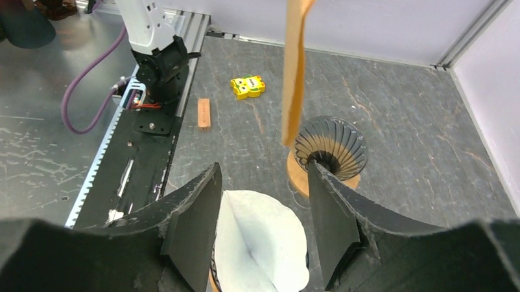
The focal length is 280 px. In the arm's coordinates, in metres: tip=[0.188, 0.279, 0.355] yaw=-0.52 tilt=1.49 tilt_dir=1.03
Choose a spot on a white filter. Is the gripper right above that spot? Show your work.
White filter: at (266, 241)
Going straight down, the gripper lands at: (240, 242)
Offset right in the image ≈ 0.028 m
Offset up in the image ≈ 0.003 m
Image right, in the arm's axes = (cos(yaw), sin(yaw)) = (cos(-0.52), sin(-0.52)) = (0.868, -0.497)
Image up, in the arm's axes = (-sin(yaw), cos(yaw)) = (0.497, 0.868)
Move = offset right · image right + offset up · image up = 0.028 · (0.868, -0.497) + 0.003 · (0.497, 0.868) = (0.026, -0.011) m
New position = tip + move = (0.188, 0.279) + (0.026, -0.011) = (0.214, 0.268) m
Distance to move = √(0.026² + (-0.011)²) = 0.028 m
Lined up (within 0.02 m)? 0.028 ≥ 0.02, so no
